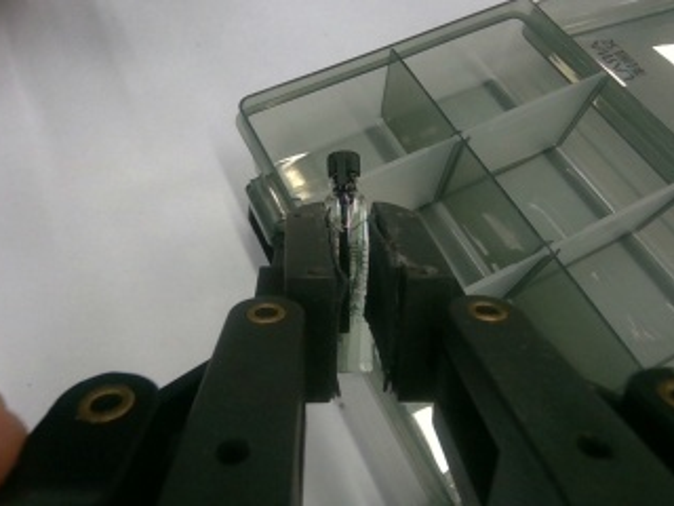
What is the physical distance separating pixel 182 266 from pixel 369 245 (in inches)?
4.27

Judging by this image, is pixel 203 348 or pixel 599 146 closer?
pixel 203 348

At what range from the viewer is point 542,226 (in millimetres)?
191

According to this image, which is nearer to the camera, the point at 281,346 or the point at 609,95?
the point at 281,346

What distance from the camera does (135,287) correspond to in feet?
0.57

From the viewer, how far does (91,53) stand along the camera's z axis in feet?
0.75

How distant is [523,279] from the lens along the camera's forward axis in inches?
6.08

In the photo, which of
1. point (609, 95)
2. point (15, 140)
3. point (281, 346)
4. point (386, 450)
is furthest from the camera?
point (15, 140)

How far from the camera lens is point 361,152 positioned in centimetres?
20.4

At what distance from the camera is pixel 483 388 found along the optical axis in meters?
0.06

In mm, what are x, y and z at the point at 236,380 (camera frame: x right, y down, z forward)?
(-13, 17, 60)

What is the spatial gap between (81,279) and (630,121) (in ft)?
0.71

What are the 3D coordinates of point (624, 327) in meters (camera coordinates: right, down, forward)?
(0.106, 0.028, 0.173)

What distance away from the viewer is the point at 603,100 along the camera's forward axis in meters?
0.18

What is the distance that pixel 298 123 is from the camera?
0.599ft

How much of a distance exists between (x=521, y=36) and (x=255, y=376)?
201mm

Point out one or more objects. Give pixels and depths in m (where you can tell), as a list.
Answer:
- lid (611, 57)
- divider (418, 89): 0.171 m
